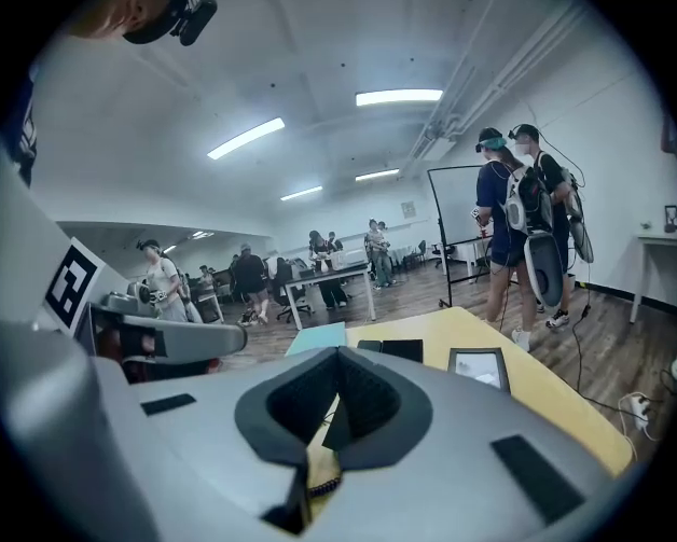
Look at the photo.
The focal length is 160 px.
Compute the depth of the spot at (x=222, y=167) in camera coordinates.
2.659 m
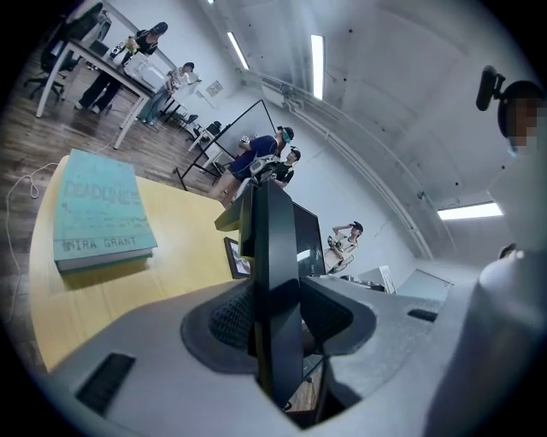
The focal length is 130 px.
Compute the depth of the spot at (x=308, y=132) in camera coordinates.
3.284 m
